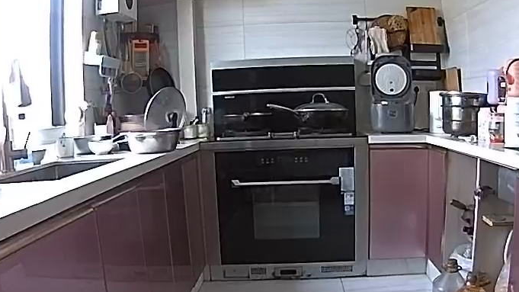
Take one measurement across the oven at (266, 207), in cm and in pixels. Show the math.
True size: about 86.2 cm
Opposite edges: (210, 208), (366, 206)
Size in pixels = sqrt((366 - 210)^2 + (208 - 206)^2) = 156 px
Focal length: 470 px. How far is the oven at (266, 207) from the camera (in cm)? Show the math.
Distance = focal length * true size / size in pixels = 470 * 86.2 / 156 = 259.7 cm
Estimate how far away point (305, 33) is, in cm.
294.1
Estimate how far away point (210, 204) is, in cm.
258.5
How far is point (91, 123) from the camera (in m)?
2.296
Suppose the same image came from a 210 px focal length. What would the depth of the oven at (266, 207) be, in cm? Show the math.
Distance = focal length * true size / size in pixels = 210 * 86.2 / 156 = 116.0 cm
